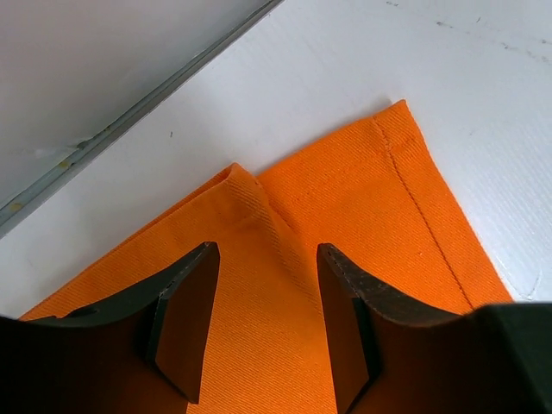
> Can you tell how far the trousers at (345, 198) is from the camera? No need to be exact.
7 inches.
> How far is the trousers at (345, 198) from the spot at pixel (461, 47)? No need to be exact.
4 inches.
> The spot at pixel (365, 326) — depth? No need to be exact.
3 inches.
